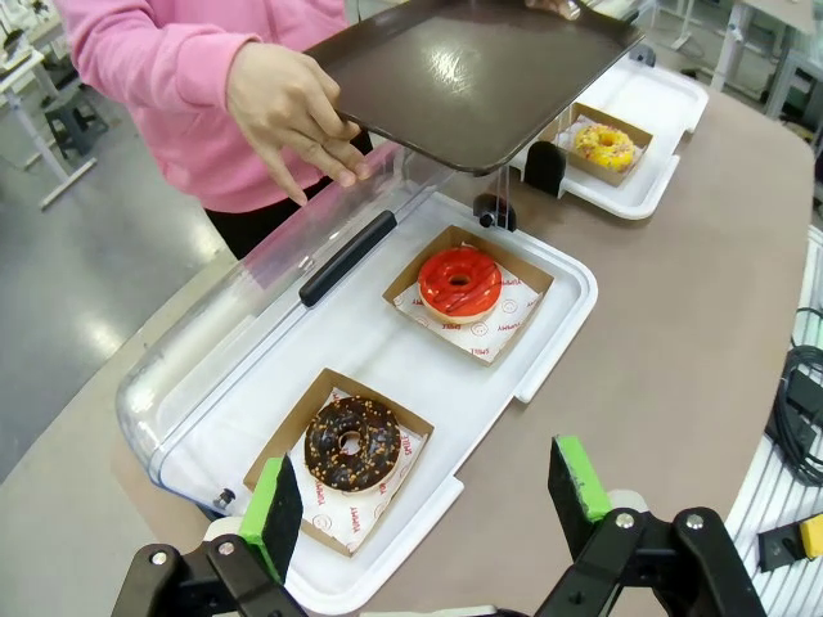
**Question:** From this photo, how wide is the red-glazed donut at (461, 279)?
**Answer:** Maybe 8.8 centimetres.

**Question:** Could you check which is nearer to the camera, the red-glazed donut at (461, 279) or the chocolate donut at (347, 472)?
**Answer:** The nearer one is the chocolate donut.

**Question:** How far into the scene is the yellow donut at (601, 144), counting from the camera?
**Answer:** Roughly 61.0 centimetres from the viewpoint.

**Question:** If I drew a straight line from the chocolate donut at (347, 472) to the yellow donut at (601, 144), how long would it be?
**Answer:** roughly 55.4 centimetres

